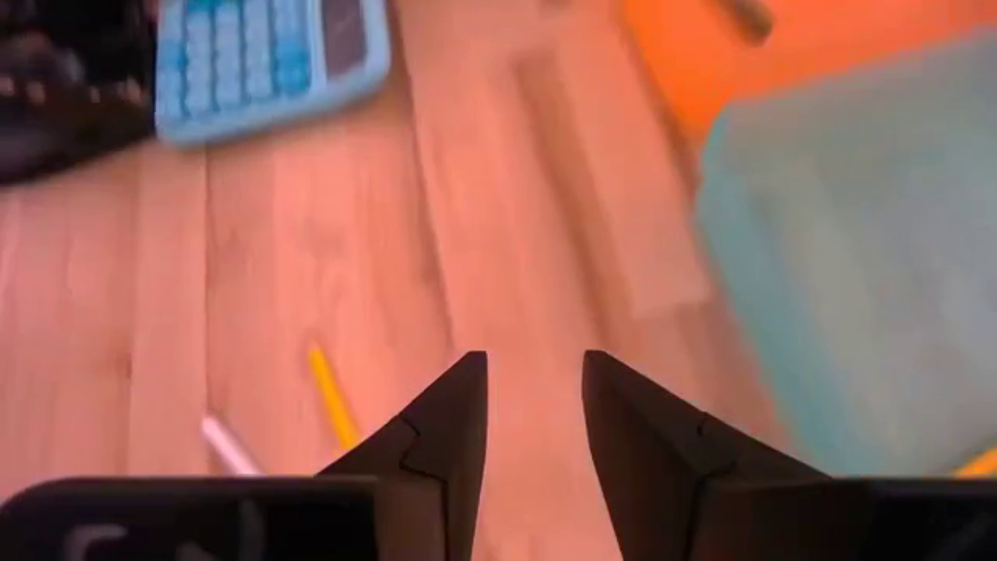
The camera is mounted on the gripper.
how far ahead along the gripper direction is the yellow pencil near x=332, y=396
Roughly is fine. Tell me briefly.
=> 13 centimetres more.
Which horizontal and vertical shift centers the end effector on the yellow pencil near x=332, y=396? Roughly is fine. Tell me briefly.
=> Move 10 centimetres to the left and 9 centimetres down.
